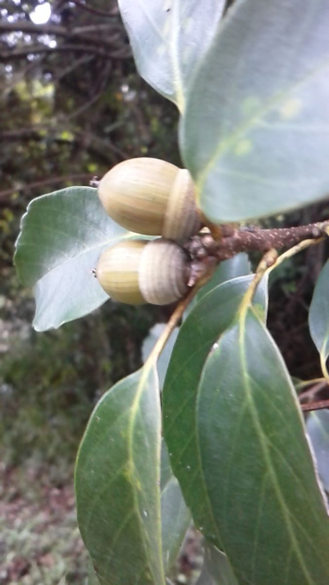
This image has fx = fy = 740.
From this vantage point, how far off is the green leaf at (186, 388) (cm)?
15.6 centimetres.
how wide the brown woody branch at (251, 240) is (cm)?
0.5 centimetres.
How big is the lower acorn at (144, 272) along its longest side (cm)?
1.7 centimetres.
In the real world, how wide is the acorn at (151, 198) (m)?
0.014 metres.
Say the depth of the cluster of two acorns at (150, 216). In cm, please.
13.6 centimetres.
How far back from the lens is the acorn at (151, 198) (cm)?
13.4 centimetres.
